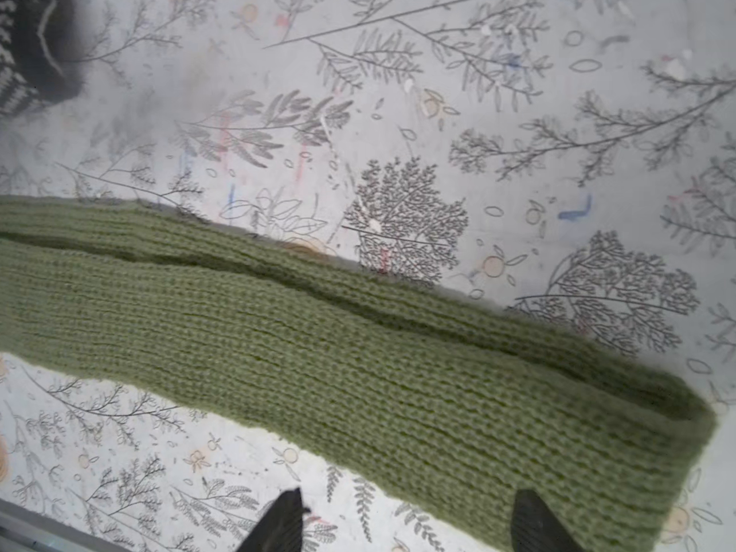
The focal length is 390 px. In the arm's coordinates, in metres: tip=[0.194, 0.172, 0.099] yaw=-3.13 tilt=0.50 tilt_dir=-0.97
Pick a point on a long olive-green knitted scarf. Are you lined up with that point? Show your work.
Long olive-green knitted scarf: pixel (464, 402)
Spot straight below the gripper: (459, 408)
Offset right in the picture ≈ 0.002 m
Offset up in the picture ≈ 0.003 m
Picture right, in the arm's axes = (cos(yaw), sin(yaw)) = (cos(-3.13), sin(-3.13)) = (-1.000, -0.012)
Picture up, in the arm's axes = (-sin(yaw), cos(yaw)) = (0.012, -1.000)
Move = offset right × picture right + offset up × picture up = 0.002 × (-1.000, -0.012) + 0.003 × (0.012, -1.000) = (-0.002, -0.003) m
Target = tip + move = (0.194, 0.172) + (-0.002, -0.003) = (0.192, 0.169) m
Distance to move = √((-0.002)² + (-0.003)²) = 0.004 m
Lined up (within 0.02 m)? 0.004 < 0.02, so yes
